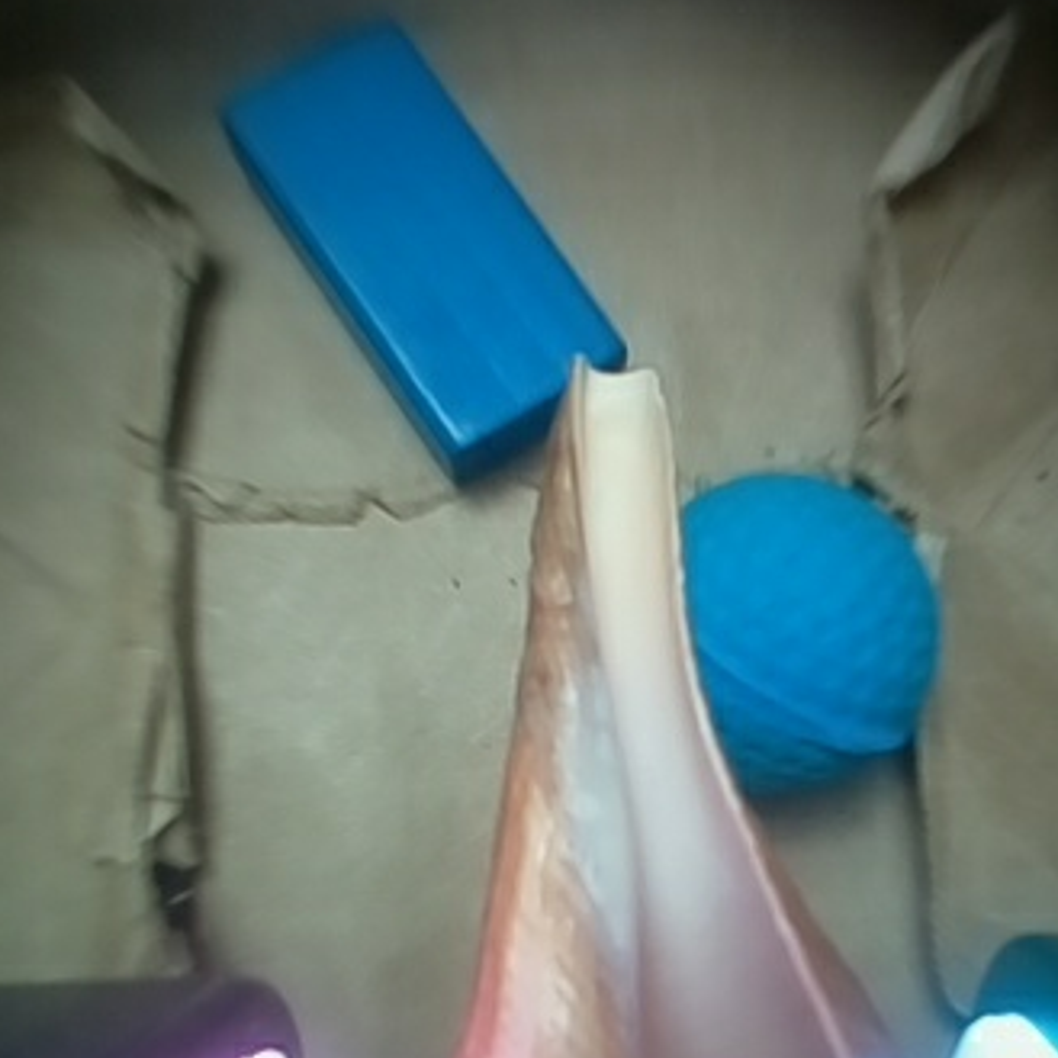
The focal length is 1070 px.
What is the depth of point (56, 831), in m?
0.140
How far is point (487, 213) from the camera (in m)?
0.145
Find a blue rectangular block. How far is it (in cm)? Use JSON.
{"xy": [377, 175], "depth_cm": 14.5}
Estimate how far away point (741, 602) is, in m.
0.124
